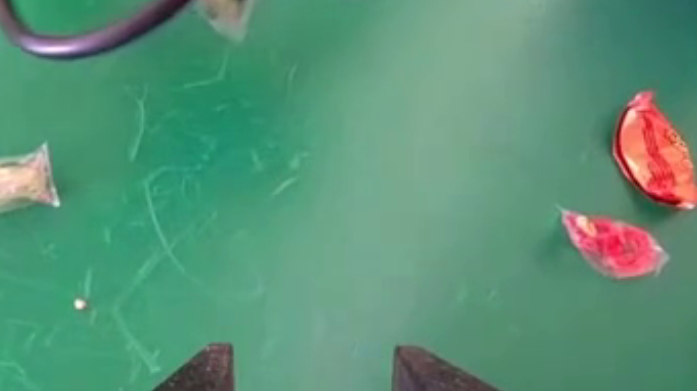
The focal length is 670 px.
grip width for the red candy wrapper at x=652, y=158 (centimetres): 4
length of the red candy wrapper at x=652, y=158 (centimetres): 7
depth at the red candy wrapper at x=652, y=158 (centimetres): 40
